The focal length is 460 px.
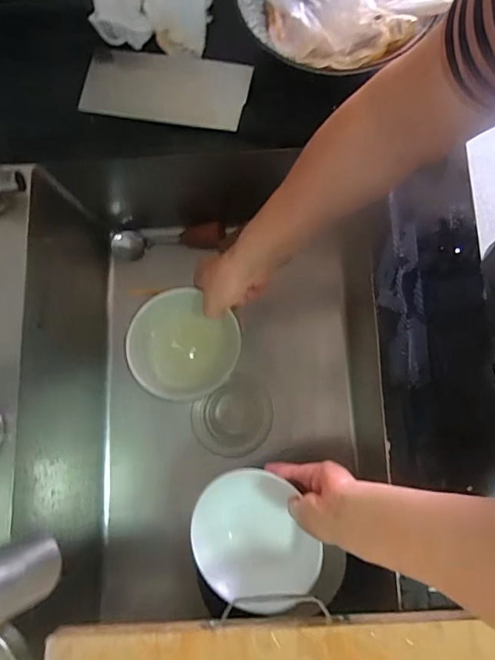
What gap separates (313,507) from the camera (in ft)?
1.368

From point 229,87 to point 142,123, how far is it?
0.327ft

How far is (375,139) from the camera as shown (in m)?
0.347

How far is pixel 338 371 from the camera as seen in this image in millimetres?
988

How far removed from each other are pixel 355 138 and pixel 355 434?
1.305 ft

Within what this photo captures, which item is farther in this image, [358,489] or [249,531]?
[249,531]

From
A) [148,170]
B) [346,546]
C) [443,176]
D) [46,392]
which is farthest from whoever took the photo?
[46,392]

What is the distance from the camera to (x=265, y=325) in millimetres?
925

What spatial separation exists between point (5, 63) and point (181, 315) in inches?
14.06

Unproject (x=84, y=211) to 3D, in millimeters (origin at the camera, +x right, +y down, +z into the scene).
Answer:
(-204, -152, 594)

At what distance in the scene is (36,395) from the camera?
2.242ft

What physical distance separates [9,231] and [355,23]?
0.406 m

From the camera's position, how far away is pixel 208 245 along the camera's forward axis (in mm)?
645

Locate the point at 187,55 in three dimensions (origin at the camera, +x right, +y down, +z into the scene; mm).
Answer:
(-63, -299, 491)

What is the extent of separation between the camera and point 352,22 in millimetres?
376

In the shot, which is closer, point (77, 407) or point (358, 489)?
point (358, 489)

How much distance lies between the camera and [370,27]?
375 mm

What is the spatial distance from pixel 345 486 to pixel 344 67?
37.7 cm

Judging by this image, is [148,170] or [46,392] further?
[46,392]

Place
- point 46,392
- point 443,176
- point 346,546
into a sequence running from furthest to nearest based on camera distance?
point 46,392 > point 443,176 > point 346,546

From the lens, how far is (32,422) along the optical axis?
2.246ft

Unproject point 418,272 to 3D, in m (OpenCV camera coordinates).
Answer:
(0.171, -0.058, 0.436)

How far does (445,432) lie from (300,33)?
1.238 feet
